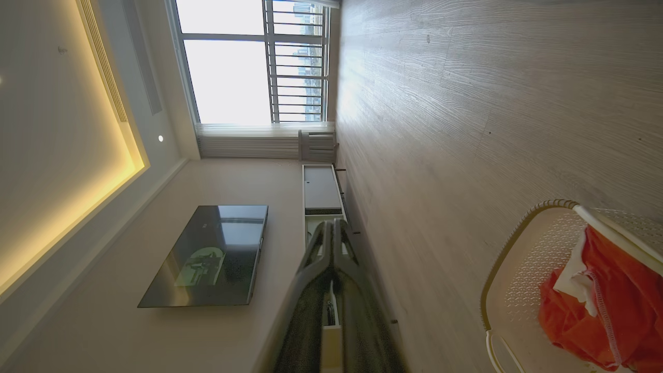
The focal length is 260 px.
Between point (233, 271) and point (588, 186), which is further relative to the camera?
point (233, 271)

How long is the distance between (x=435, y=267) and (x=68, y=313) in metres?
2.424

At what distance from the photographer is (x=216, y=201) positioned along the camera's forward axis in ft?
9.463

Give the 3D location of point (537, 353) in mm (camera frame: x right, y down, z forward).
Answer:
(354, 288, 420)

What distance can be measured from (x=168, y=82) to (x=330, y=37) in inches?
87.62

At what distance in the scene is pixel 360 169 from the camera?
223.7cm

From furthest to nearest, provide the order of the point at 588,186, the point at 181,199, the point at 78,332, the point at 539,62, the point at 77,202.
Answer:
the point at 181,199
the point at 77,202
the point at 78,332
the point at 539,62
the point at 588,186

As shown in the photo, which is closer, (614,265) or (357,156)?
(614,265)

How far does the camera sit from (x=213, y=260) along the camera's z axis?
199.1cm

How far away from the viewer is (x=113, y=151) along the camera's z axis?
9.060 ft

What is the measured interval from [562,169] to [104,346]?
2.346 meters

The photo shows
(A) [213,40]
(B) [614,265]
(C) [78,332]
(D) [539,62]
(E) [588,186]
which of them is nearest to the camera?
(B) [614,265]

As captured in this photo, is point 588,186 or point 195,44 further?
point 195,44

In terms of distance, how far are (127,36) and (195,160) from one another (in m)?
1.703

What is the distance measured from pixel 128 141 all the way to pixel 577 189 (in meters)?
3.763

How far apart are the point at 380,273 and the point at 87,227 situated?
2586mm

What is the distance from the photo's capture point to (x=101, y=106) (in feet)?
8.872

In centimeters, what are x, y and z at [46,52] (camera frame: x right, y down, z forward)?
(-259.8, -122.1, 218.3)

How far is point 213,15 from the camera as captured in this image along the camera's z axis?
3.274m

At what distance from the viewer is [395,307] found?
1.459m

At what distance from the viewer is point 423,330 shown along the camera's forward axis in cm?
110.6

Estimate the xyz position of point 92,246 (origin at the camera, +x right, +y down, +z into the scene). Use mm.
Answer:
(-2166, 560, 2250)

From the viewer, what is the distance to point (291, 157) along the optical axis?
3838 millimetres
